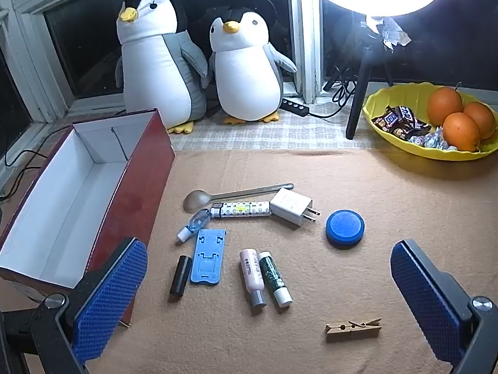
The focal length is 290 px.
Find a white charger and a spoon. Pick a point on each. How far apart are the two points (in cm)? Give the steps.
White charger: at (291, 206), depth ≈ 37.8 cm
Spoon: at (197, 199), depth ≈ 42.3 cm
Gap in the image plane ≈ 13.7 cm
Depth gap = 42.3 - 37.8 = 4.5 cm
Total distance = √(gap in the image plane² + depth gap²) = √(13.7² + 4.5²) = 14.4 cm
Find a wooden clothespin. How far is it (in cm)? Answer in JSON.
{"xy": [348, 329], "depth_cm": 25.7}
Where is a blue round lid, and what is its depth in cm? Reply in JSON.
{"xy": [346, 227], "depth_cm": 35.3}
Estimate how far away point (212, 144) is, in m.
0.53
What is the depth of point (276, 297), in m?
0.30
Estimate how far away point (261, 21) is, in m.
0.47
